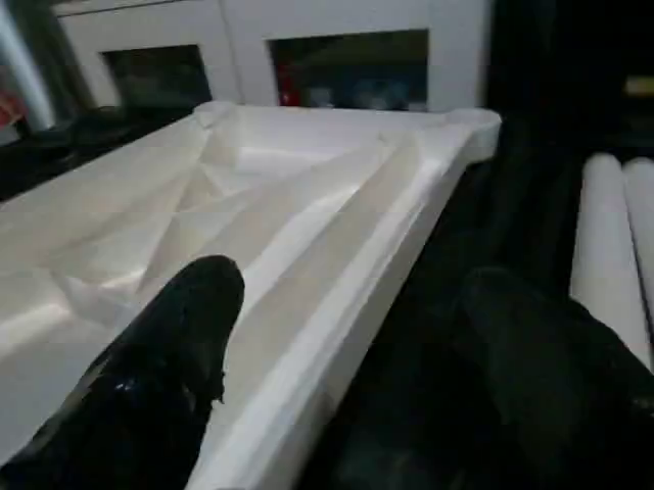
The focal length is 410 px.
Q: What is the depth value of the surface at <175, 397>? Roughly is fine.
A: The surface at <175, 397> is at a depth of 7 centimetres.
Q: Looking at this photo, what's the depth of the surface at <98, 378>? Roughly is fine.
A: Measured from the camera, the surface at <98, 378> is 6 centimetres away.
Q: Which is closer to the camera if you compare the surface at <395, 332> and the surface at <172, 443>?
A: Of the surface at <395, 332> and the surface at <172, 443>, nearest the camera position is the surface at <172, 443>.
